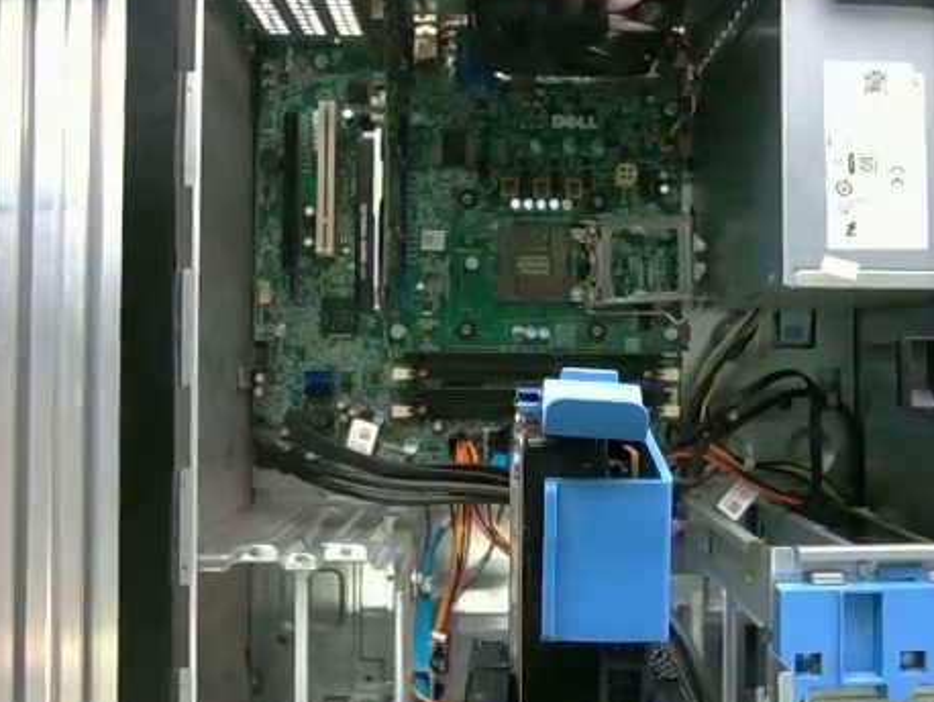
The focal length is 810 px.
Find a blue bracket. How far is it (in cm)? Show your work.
Pixel: (894, 637)
Opposite edges: (875, 580), (875, 686)
Apparent size = 686 − 580 = 106 px
True size ≈ 4.2 cm
Distance from the camera = focal length × true size ÷ apparent size = 810 × 4.2 ÷ 106 = 32.1 cm
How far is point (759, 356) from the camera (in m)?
0.477
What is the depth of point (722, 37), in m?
0.413
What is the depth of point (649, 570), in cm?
12.7
